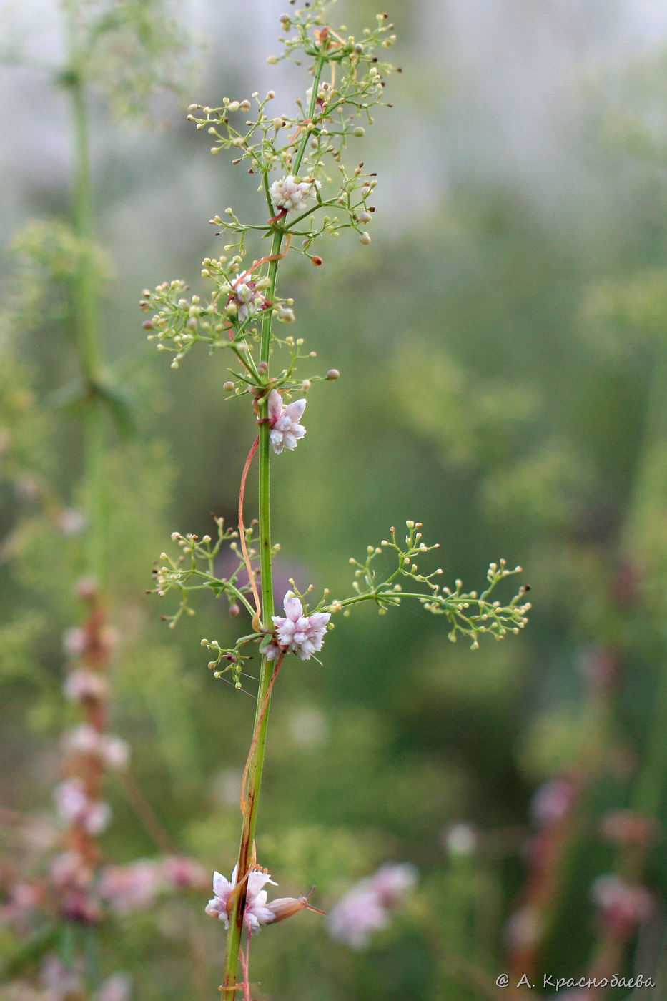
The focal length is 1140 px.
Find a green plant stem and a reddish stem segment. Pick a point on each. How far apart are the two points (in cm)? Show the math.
Green plant stem: pixel (264, 623), depth ~ 15.4 cm
Reddish stem segment: pixel (242, 535), depth ~ 15.7 cm
Gap across the image ~ 1.2 cm
Depth gap = 15.7 - 15.4 = 0.3 cm
Distance = sqrt(gap across the image**2 + depth gap**2) = sqrt(1.2**2 + 0.3**2) = 1.2 cm
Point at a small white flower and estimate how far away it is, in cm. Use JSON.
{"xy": [299, 628], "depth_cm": 15.0}
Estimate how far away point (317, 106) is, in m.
0.156
